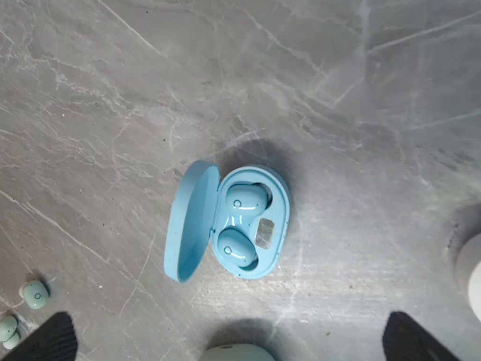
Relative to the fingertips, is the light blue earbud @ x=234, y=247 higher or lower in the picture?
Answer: higher
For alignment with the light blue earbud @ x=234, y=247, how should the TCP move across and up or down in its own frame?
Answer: right 0.5 cm, down 3.0 cm
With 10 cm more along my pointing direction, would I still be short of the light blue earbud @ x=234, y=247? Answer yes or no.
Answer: no
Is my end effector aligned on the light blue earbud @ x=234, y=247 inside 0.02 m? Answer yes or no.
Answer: no
